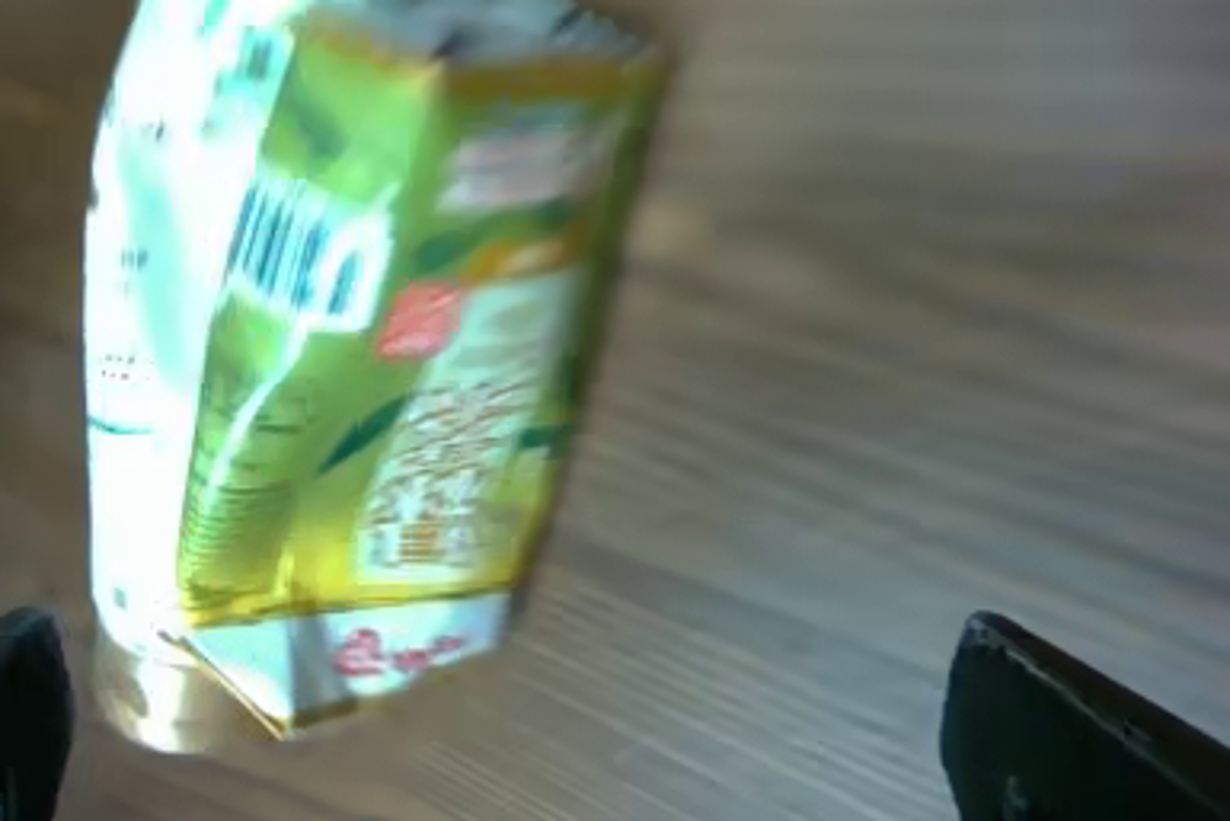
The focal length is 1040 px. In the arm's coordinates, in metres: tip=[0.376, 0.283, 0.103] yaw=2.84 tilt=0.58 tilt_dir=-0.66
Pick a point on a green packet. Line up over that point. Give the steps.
Green packet: at (423, 247)
Spot straight below the gripper: (824, 362)
Error right in the picture ≈ -0.053 m
Error up in the picture ≈ 0.023 m
Picture right, in the arm's axes = (cos(yaw), sin(yaw)) = (cos(2.84), sin(2.84)) = (-0.955, 0.297)
Picture up, in the arm's axes = (-sin(yaw), cos(yaw)) = (-0.297, -0.955)
Move = error right · picture right + error up · picture up = -0.053 · (-0.955, 0.297) + 0.023 · (-0.297, -0.955) = (0.044, -0.038) m
Goal = tip + move = (0.376, 0.283) + (0.044, -0.038) = (0.420, 0.245) m
Distance to move = √(0.044² + (-0.038)²) = 0.058 m
Already lined up (within 0.02 m)? 0.058 ≥ 0.02, so no
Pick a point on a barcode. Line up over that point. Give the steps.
Barcode: at (308, 250)
Spot straight below the gripper: (824, 362)
Error right in the picture ≈ -0.068 m
Error up in the picture ≈ 0.023 m
Picture right, in the arm's axes = (cos(yaw), sin(yaw)) = (cos(2.84), sin(2.84)) = (-0.955, 0.297)
Picture up, in the arm's axes = (-sin(yaw), cos(yaw)) = (-0.297, -0.955)
Move = error right · picture right + error up · picture up = -0.068 · (-0.955, 0.297) + 0.023 · (-0.297, -0.955) = (0.058, -0.042) m
Goal = tip + move = (0.376, 0.283) + (0.058, -0.042) = (0.434, 0.241) m
Distance to move = √(0.058² + (-0.042)²) = 0.072 m
Already lined up (within 0.02 m)? 0.072 ≥ 0.02, so no
